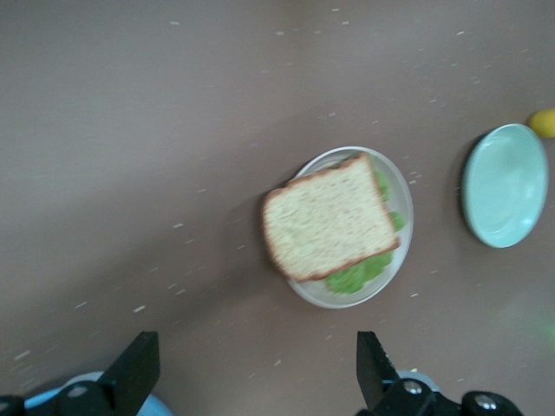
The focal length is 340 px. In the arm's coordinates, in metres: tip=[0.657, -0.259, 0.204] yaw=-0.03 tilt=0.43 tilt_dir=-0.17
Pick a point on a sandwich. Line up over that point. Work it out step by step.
Sandwich: at (326, 229)
Spot straight below the gripper: (188, 245)
Gap right in the image: about 0.138 m
Gap up in the image: about 0.013 m
Image right, in the arm's axes = (cos(yaw), sin(yaw)) = (cos(-0.03), sin(-0.03)) = (1.000, -0.030)
Image up, in the arm's axes = (-sin(yaw), cos(yaw)) = (0.030, 1.000)
Move = gap right * image right + gap up * image up = 0.138 * (1.000, -0.030) + 0.013 * (0.030, 1.000) = (0.138, 0.009) m
Target = tip + move = (0.657, -0.259) + (0.138, 0.009) = (0.795, -0.250) m
Length of the move = sqrt(0.138^2 + 0.009^2) = 0.138 m
Lined up already (within 0.02 m)? 0.138 >= 0.02, so no
